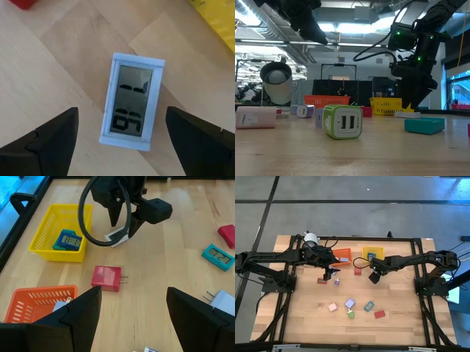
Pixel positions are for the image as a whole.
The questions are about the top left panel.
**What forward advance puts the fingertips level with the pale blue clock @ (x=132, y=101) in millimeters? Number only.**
14

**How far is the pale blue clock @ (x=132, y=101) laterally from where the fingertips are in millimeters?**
6 to the right

